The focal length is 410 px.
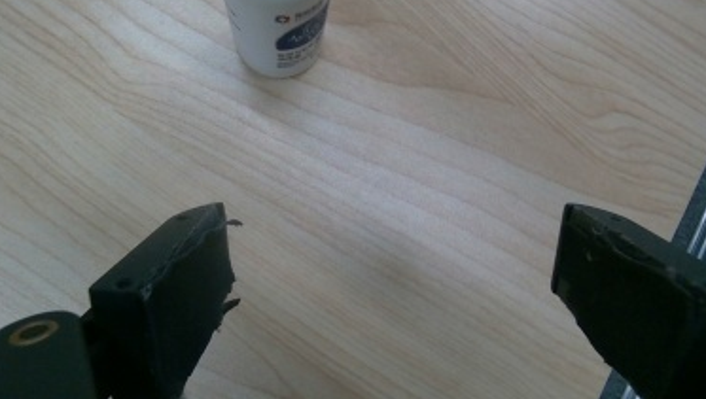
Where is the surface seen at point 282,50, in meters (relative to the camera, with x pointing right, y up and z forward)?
(-0.021, 0.046, 0.126)

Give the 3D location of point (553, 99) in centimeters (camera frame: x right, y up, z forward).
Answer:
(8.2, 4.1, 16.6)

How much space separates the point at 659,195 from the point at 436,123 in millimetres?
101

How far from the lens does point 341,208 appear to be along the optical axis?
0.147m

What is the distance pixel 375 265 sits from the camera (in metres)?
0.147

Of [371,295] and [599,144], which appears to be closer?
[371,295]

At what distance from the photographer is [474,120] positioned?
15.9cm

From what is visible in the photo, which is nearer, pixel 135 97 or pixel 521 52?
pixel 135 97

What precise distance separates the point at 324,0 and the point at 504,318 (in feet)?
0.408

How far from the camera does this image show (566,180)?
0.162 metres

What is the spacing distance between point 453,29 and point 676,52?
10.4 cm

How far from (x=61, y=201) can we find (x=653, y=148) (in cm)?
22.6

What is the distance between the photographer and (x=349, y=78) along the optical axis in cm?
15.3

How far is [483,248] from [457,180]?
2.8 centimetres

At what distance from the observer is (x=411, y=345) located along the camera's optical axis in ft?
0.477

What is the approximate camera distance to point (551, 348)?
154mm

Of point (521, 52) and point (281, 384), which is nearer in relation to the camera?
point (281, 384)

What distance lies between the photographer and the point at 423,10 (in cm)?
16.1

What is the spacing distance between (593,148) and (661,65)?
0.053 metres

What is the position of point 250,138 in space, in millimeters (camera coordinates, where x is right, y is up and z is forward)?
(-36, 21, 145)

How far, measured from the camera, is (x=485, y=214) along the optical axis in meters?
0.155
